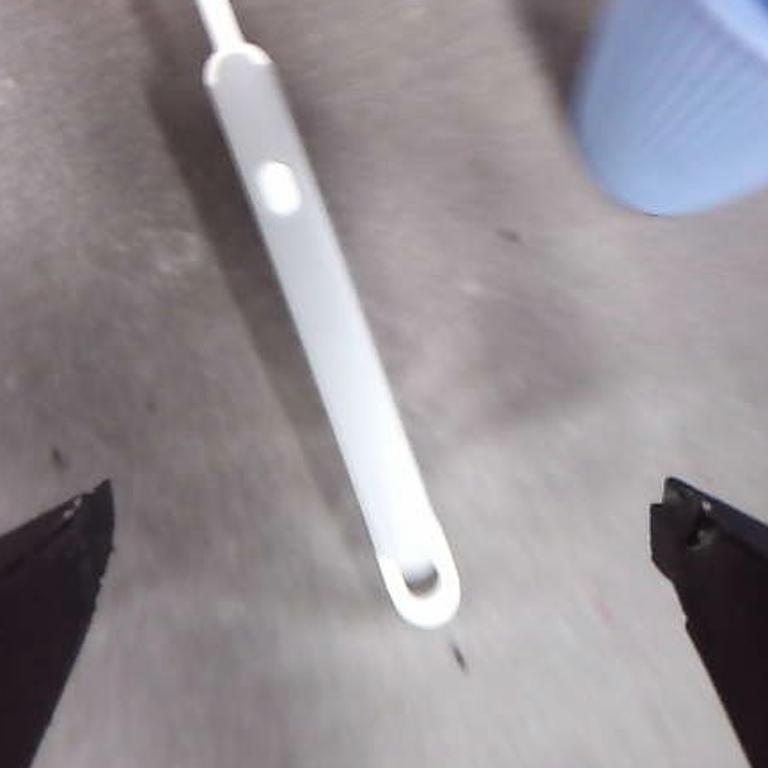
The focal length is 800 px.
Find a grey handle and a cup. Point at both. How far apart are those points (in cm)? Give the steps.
Grey handle: pixel (321, 329), depth ≈ 22.0 cm
Cup: pixel (747, 64), depth ≈ 15.2 cm
Gap across the image ≈ 9.8 cm
Depth gap = 22.0 - 15.2 = 6.8 cm
Distance = √(gap across the image² + depth gap²) = √(9.8² + 6.8²) = 11.9 cm
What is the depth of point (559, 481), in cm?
23.4
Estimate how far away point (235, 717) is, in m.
0.218
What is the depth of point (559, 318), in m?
0.242
